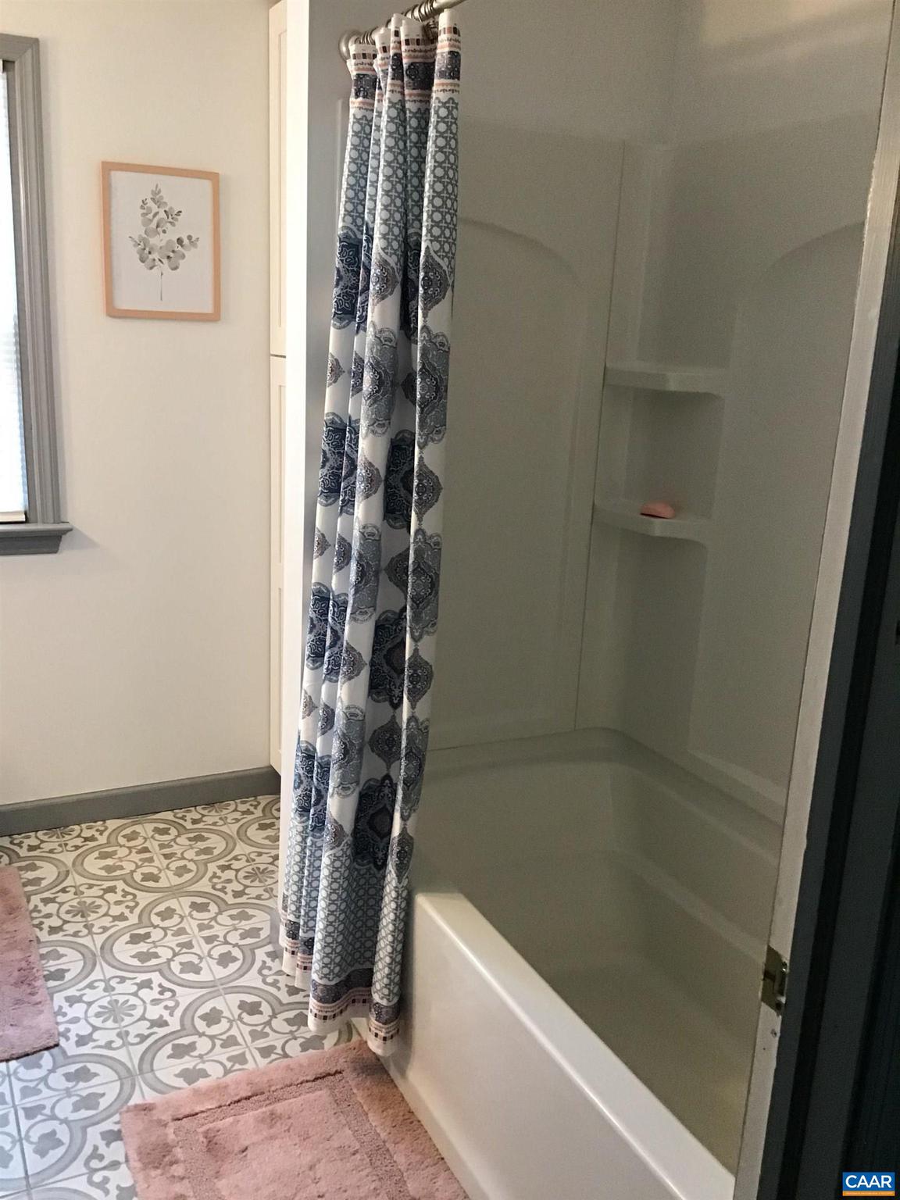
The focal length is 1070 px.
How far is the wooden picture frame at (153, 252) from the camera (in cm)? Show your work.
Edges: (158, 166), (158, 320)
Real span ~ 40.4 cm
Span in pixels = 320 - 166 = 154 px
Depth = focal length * real span / span in pixels = 1070 * 40.4 / 154 = 280.7 cm
